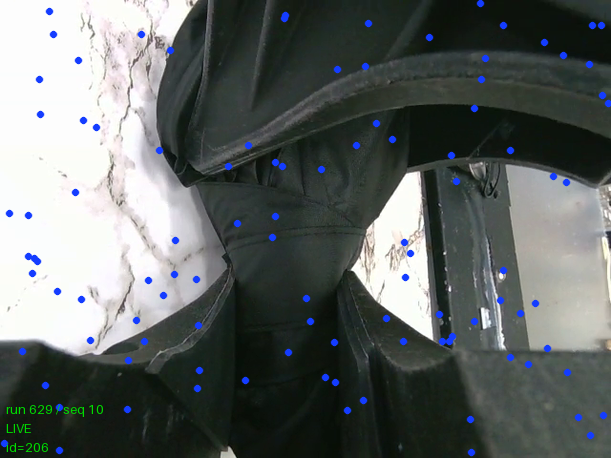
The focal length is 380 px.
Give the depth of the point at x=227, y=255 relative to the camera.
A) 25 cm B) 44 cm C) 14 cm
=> C) 14 cm
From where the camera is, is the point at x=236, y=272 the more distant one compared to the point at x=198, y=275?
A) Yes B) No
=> B) No
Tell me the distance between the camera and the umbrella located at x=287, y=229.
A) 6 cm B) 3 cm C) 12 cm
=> C) 12 cm
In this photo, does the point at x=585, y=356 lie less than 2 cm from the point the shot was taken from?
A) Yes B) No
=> B) No
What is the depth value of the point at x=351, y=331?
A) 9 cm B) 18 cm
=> A) 9 cm
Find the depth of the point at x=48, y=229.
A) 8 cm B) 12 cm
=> B) 12 cm
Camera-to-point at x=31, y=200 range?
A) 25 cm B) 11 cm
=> B) 11 cm
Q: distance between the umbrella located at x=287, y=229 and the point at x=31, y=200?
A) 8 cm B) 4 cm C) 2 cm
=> A) 8 cm
